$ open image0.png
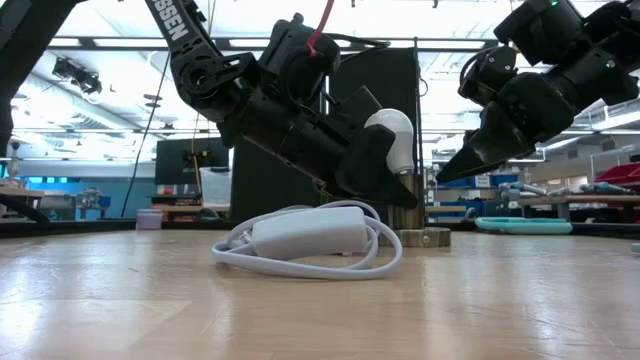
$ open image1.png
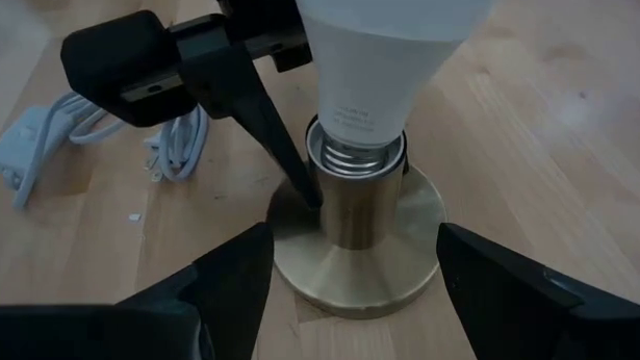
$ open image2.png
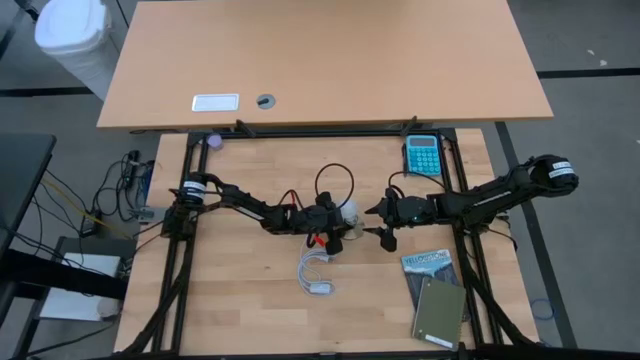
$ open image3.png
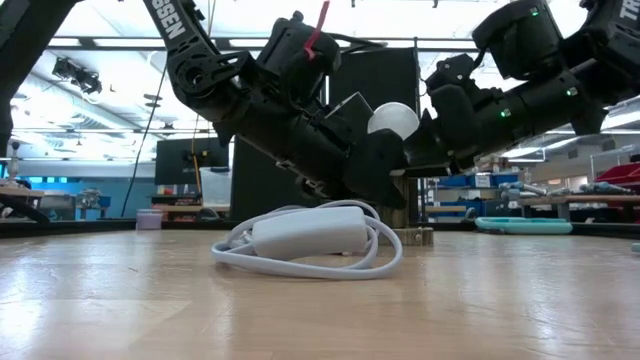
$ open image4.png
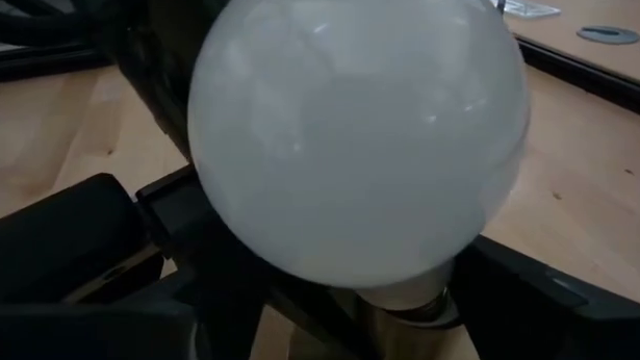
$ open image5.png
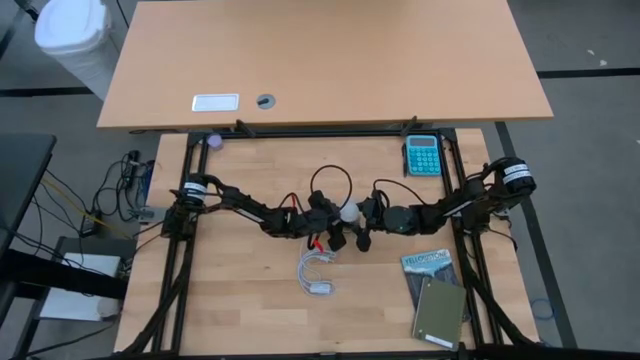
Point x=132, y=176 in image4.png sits 278 millimeters from the camera.
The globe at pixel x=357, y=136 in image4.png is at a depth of 51 millimeters.
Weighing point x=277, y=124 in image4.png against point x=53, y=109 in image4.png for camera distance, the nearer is point x=277, y=124 in image4.png.
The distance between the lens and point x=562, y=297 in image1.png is 60 millimeters.
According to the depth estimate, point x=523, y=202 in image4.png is 232 millimeters from the camera.
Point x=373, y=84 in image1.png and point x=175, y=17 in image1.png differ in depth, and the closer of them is point x=373, y=84 in image1.png.
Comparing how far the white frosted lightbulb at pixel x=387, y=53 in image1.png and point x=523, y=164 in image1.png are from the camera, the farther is point x=523, y=164 in image1.png.
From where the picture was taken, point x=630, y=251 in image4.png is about 197 millimeters away.
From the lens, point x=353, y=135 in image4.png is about 51 millimeters away.
